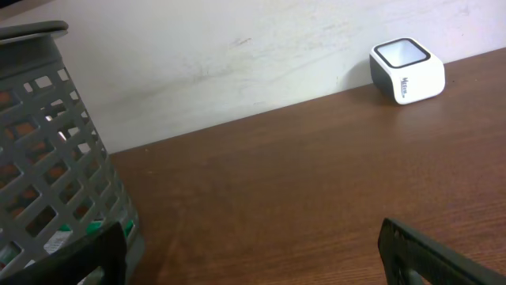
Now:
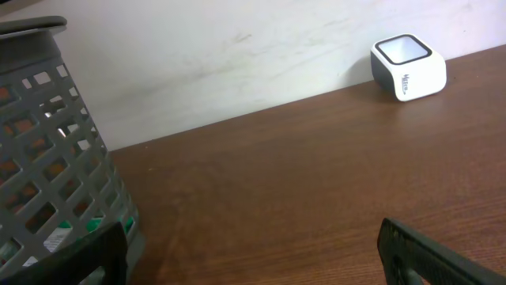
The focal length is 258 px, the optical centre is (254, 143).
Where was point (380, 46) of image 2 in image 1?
[379, 49]
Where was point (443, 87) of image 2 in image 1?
[441, 90]
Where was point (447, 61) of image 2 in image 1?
[445, 64]
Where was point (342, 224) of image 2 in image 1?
[342, 227]
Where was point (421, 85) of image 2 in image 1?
[420, 89]
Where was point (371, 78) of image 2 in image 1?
[371, 81]
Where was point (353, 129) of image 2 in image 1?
[353, 132]
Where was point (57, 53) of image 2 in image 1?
[58, 57]
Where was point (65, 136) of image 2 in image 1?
[65, 139]
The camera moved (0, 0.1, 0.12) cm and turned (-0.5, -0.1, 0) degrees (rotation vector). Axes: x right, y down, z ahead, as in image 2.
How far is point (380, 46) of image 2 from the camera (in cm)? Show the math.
Same point in image 1: (379, 49)
Lens distortion: small
Corrected for the turn = (379, 49) rotated by (0.5, 0.1, 0) degrees = (380, 46)
Parallax in x = 380 - 380 = 0 px, too small to triangulate
Depth by eye ≈ 50.0 cm
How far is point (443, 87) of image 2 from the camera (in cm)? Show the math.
Same point in image 1: (441, 90)
Lens distortion: small
Corrected for the turn = (441, 90) rotated by (0.5, 0.1, 0) degrees = (442, 88)
Parallax in x = 442 - 443 = -1 px, too small to triangulate
Depth by eye ≈ 45.4 cm
